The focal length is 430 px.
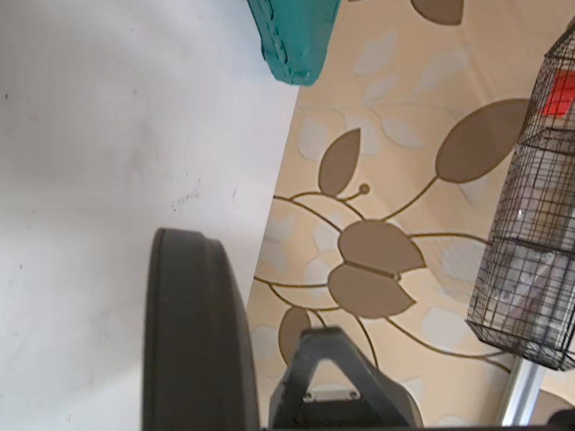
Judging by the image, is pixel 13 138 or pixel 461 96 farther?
pixel 461 96

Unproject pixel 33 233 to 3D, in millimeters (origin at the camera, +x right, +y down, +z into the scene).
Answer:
(-142, 9, 221)

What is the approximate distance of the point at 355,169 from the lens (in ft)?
2.46

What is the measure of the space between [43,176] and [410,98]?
0.62 m

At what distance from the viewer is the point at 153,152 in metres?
0.32

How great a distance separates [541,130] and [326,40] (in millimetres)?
280

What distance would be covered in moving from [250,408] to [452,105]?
718 millimetres

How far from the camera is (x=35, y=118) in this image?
20.8cm

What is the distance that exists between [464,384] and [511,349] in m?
0.17

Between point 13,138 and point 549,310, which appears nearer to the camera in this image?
point 13,138

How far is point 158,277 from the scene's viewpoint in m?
0.08

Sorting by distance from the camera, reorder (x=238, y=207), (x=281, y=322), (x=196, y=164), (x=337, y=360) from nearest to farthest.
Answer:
(x=337, y=360) < (x=196, y=164) < (x=238, y=207) < (x=281, y=322)

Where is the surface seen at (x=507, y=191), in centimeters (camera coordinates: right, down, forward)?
(27.9, -2.6, 63.3)

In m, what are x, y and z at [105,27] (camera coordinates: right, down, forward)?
(-0.108, -0.103, 0.246)

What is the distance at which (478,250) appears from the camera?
2.319 feet

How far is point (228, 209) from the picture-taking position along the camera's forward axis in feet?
1.68

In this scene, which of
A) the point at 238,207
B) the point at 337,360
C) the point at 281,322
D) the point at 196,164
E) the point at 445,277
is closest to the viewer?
the point at 337,360

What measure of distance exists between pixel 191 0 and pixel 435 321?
576 mm

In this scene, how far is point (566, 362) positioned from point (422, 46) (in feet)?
1.49

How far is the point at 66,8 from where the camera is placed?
21.5 cm

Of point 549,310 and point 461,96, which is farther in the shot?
point 461,96

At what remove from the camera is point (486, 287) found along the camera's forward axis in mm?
603

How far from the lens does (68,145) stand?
23.5 cm
